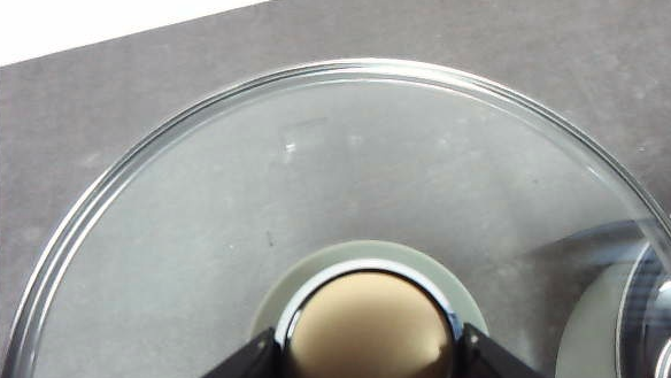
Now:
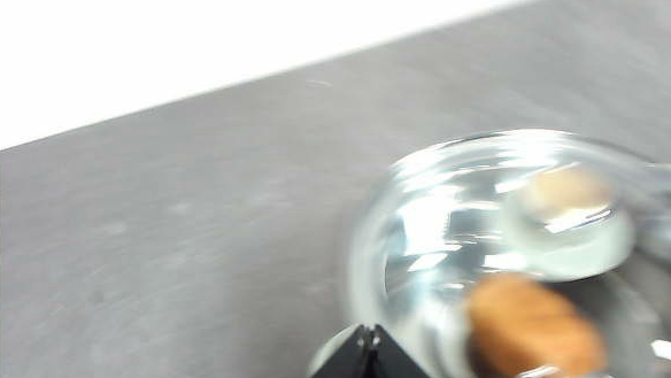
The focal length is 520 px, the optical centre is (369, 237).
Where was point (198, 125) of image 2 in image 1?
[388, 22]
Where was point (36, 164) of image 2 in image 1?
[212, 48]
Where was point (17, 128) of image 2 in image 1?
[194, 1]
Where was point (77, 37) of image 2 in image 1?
out of view
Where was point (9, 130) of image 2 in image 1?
[185, 3]
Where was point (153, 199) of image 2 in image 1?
[337, 117]
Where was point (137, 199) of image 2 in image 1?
[320, 113]
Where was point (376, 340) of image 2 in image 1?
on the gripper
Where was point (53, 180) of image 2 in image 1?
[231, 73]
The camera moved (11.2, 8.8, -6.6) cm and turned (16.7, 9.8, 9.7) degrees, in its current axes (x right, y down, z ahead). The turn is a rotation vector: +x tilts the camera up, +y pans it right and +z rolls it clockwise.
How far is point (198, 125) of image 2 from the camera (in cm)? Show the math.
Match in image 1: (388, 22)
Lens distortion: small
Without the rotation = (388, 22) rotated by (-16.7, -9.8, -9.7) degrees = (278, 190)
Shift in x = 278 - 198 = 80 px
Pixels from centre = 278 - 369 = -91 px
Depth = (focal length * move right - pixels from centre * move ahead) / shift = (520 * 11.2 - (-91) * (-6.6)) / 80 = (5824 - 600.6) / 80 = 5223.4 / 80 = 65.3 cm
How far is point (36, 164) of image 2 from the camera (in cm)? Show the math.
Match in image 1: (212, 48)
Lens distortion: small
Without the rotation = (212, 48) rotated by (-16.7, -9.8, -9.7) degrees = (102, 236)
Shift in y = 236 - 164 = 72 px
Pixels from centre = 236 - 237 = -1 px
Depth = (focal length * move down - pixels from centre * move ahead) / shift = (520 * 8.8 - (-1) * (-6.6)) / 72 = (4576 - 6.6) / 72 = 4569.4 / 72 = 63.5 cm
